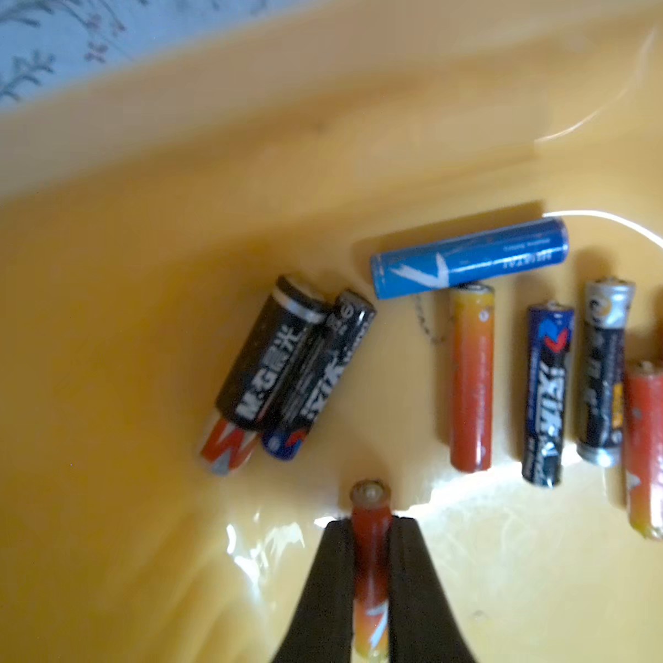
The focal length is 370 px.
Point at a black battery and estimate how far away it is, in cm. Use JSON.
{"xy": [610, 293], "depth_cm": 8.0}
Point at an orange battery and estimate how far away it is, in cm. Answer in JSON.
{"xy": [474, 295], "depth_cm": 8.0}
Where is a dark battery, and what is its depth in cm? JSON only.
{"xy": [551, 319], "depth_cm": 8.1}
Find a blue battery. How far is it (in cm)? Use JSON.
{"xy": [522, 247], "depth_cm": 7.7}
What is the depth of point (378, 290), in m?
0.081
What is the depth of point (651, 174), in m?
0.079
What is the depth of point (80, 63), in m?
0.086
